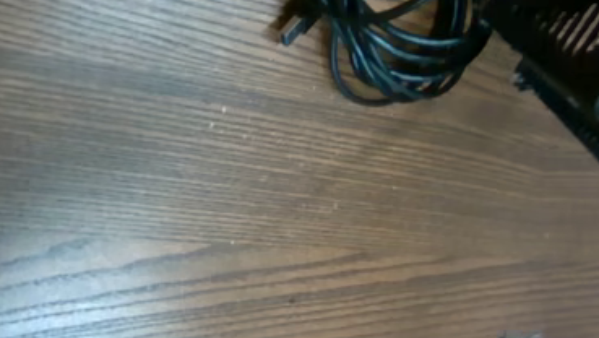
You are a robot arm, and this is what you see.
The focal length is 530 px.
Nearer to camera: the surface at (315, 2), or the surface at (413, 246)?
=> the surface at (315, 2)
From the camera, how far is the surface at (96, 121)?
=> 254 mm
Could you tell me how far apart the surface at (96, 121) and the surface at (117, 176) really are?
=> 31 mm
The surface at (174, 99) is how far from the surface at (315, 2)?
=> 87 mm
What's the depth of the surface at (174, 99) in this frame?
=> 268 mm
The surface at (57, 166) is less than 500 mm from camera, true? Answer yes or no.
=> yes
